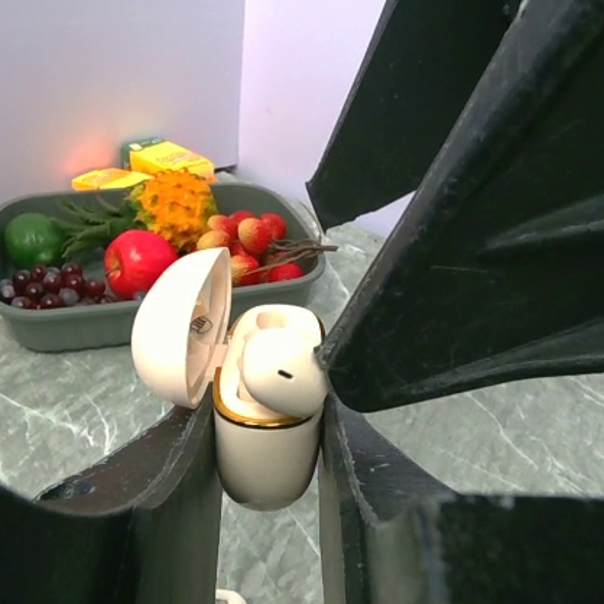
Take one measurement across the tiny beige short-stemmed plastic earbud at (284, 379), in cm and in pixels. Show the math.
Real size ≈ 1.6 cm
Endpoints: (284, 328), (284, 413)
Size in the image = 413 - 328 = 85 px
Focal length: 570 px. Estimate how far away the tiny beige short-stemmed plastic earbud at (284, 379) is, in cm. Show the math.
Depth = focal length × real size / size in the image = 570 × 1.6 / 85 = 10.7 cm
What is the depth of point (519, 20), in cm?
6.9
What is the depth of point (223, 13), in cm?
82.1
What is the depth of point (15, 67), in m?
0.648
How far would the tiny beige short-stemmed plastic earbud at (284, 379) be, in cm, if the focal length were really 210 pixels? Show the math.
Depth = focal length × real size / size in the image = 210 × 1.6 / 85 = 4.0 cm
